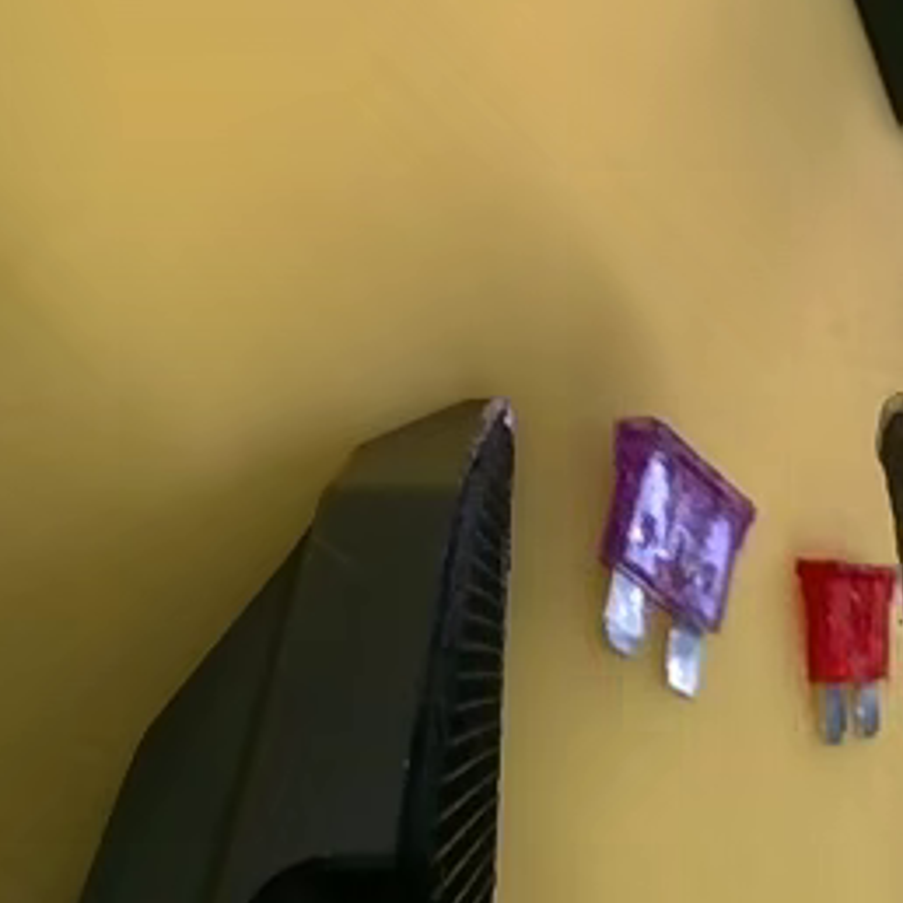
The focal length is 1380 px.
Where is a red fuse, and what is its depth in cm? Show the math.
Position in the image: (852, 600)
Edge pixels: (845, 565), (845, 733)
Span in the image = 733 - 565 = 168 px
True span ~ 1.7 cm
Depth = focal length * true span / span in the image = 1380 * 1.7 / 168 = 14.0 cm
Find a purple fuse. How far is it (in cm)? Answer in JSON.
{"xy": [680, 523], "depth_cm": 11.8}
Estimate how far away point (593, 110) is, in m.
0.125
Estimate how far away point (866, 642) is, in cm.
14.5
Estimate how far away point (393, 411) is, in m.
0.094
